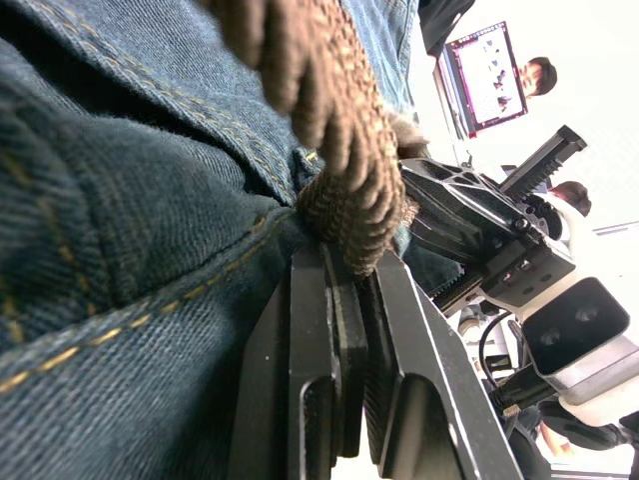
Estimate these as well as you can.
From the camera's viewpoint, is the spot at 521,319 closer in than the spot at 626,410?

no

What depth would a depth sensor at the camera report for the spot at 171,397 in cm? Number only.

6.7

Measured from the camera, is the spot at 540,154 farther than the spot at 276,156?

yes

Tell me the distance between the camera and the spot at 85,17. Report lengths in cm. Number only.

8.1

